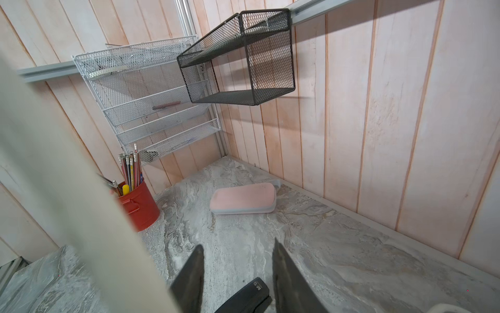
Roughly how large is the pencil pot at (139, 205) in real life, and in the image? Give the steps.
Real span ≈ 10.9 cm
Opposite edges: (131, 191), (151, 224)
Span in the image = √((151 - 131)² + (224 - 191)²) = 39 px
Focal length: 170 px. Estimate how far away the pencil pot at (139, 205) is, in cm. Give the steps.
Depth = focal length · real span / span in the image = 170 · 10.9 / 39 = 47.5 cm
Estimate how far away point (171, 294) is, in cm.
6.2
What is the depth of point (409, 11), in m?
0.232
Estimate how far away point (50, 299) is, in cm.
37.4
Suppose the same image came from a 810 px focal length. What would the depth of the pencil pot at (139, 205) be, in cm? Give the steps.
Depth = focal length · real span / span in the image = 810 · 10.9 / 39 = 226.4 cm
